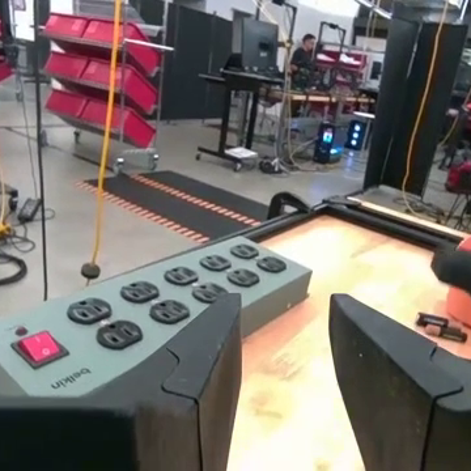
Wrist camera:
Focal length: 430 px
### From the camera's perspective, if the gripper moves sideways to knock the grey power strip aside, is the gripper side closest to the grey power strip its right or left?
left

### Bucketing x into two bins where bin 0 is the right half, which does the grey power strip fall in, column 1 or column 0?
column 1

